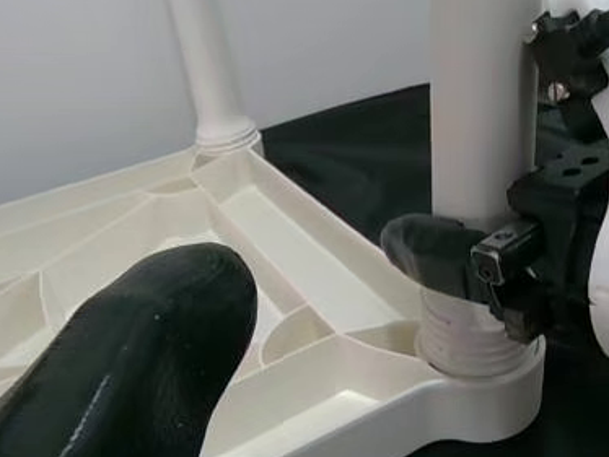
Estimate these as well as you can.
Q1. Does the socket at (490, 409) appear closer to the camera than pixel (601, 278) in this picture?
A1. no

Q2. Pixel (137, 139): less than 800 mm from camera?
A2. yes

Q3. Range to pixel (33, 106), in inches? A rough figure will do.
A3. 21 in.

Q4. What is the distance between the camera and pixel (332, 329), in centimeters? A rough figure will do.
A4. Its depth is about 32 cm.

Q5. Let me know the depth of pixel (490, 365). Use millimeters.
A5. 252 mm or so.

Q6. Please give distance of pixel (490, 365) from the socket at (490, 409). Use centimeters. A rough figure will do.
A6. 2 cm or so.

